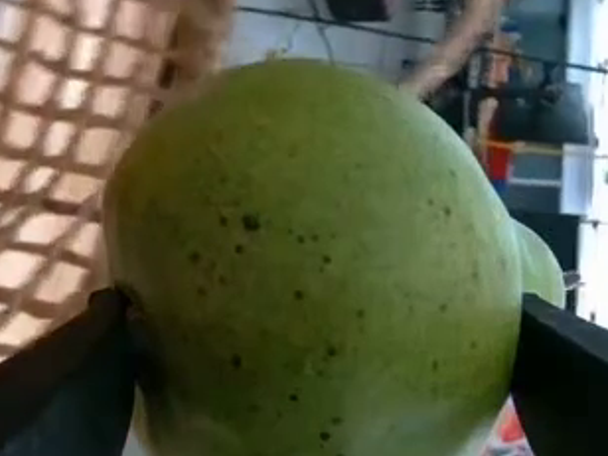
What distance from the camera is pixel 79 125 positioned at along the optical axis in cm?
29.7

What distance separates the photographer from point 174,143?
97mm

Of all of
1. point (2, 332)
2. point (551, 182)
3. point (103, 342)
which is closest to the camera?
point (103, 342)

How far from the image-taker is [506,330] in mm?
98

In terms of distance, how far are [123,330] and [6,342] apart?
179 millimetres

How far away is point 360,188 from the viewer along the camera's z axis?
0.296ft

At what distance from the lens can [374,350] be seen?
88 millimetres

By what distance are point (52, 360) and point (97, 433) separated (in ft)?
0.042

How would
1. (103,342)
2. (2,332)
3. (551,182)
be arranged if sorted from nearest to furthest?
1. (103,342)
2. (2,332)
3. (551,182)

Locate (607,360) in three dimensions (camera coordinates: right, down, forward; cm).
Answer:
(3.7, 1.6, 8.1)

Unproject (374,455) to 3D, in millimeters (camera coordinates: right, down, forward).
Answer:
(10, 32, 91)

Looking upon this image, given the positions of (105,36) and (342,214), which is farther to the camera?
(105,36)

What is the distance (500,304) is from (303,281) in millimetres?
31

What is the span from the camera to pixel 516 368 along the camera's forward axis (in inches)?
4.04

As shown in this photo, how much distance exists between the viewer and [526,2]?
14.348 ft

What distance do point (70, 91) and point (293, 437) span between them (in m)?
0.259

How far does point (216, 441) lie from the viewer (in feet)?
0.304

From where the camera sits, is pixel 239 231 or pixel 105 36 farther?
pixel 105 36

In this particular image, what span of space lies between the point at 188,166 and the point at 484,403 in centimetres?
5.7

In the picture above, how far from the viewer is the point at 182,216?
0.092 m

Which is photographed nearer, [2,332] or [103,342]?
[103,342]

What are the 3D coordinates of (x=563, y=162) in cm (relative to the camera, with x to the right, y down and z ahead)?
(155.2, -39.4, 391.0)

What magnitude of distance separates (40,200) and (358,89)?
228mm
